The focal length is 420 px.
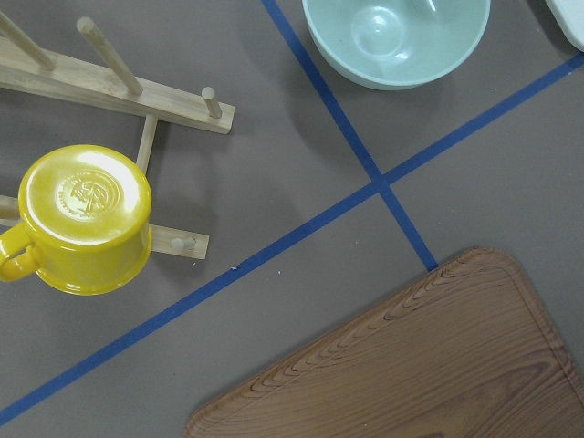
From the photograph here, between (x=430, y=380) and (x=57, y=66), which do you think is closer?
(x=57, y=66)

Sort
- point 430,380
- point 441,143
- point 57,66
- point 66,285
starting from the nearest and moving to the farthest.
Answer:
point 66,285, point 57,66, point 430,380, point 441,143

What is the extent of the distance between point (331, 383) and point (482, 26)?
27.8 centimetres

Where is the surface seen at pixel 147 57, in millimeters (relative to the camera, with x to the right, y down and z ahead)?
(-114, -128, 333)

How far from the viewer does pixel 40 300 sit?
32.1cm

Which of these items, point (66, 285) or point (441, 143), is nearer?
point (66, 285)

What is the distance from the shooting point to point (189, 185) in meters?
0.331

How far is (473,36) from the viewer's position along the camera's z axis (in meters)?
0.296

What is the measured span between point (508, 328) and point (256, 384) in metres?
0.198

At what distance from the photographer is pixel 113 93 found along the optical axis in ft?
0.959

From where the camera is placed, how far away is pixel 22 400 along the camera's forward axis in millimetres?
316

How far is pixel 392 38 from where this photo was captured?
1.096ft

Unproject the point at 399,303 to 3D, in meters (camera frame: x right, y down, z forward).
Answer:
(0.082, 0.063, 0.325)

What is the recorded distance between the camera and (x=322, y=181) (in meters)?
0.338

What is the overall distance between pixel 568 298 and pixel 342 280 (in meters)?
0.188

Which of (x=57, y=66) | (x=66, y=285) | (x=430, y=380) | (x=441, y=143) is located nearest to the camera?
(x=66, y=285)

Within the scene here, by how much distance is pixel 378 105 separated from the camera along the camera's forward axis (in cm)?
34.4

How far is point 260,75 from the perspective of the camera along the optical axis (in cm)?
33.9

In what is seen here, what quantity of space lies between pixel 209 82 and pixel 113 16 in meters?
0.091

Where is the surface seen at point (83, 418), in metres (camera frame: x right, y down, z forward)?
(-0.157, 0.149, 0.318)

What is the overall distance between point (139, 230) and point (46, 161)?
2.36 inches

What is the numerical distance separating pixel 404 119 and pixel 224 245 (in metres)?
0.178

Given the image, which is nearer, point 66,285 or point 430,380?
point 66,285
